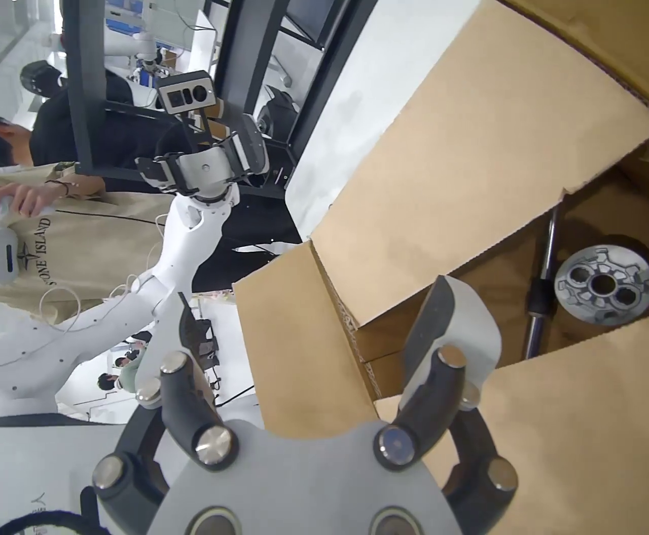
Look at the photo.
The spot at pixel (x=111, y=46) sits 1.128 metres from the camera.
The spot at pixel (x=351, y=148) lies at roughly 0.452 metres from the camera.
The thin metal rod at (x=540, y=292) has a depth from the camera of 0.216 metres.
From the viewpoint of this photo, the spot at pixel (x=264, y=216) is 0.945 metres away.
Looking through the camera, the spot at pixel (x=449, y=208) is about 0.157 metres away.
